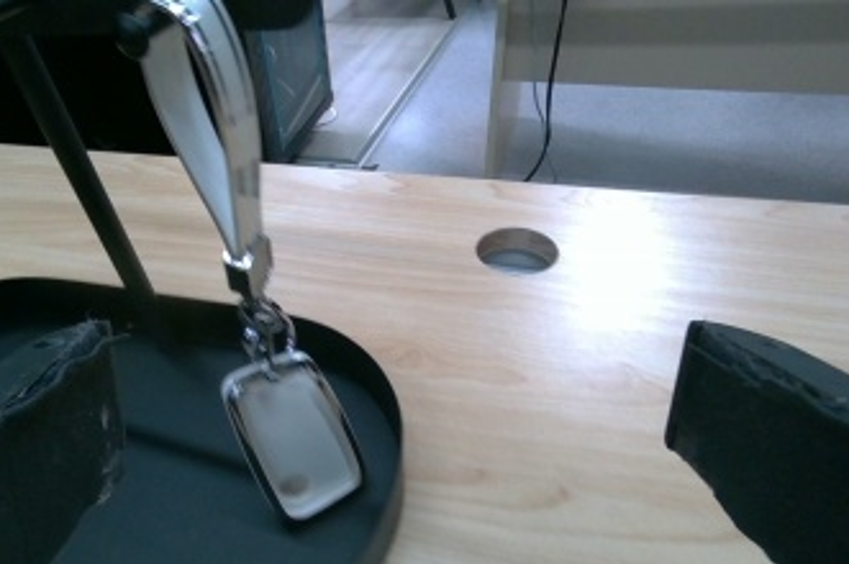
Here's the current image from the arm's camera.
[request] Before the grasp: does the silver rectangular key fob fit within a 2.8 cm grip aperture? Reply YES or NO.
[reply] NO
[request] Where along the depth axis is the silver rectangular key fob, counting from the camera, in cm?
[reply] about 20.9 cm
